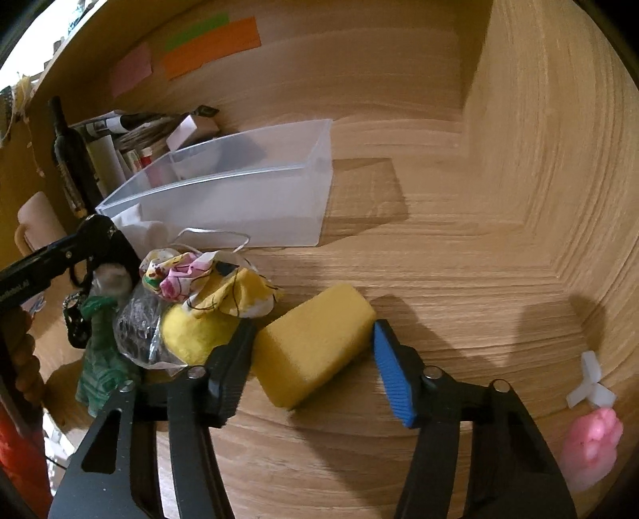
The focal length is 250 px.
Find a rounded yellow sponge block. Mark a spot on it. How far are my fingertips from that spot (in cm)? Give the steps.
Where the fingertips would meet: at (315, 332), depth ≈ 12.9 cm
Rounded yellow sponge block: at (302, 348), depth ≈ 10.2 cm
Forward = object depth - fingertip depth = 10.2 - 12.9 = -2.7 cm
Right of the fingertips ≈ -0.5 cm
Down from the fingertips ≈ 0.0 cm
Distance = sqrt(forward^2 + right^2 + down^2) = sqrt((-2.7)^2 + (-0.5)^2 + 0.0^2) = 2.7 cm
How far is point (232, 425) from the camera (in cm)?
10.3
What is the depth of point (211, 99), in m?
0.347
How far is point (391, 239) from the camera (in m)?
0.191
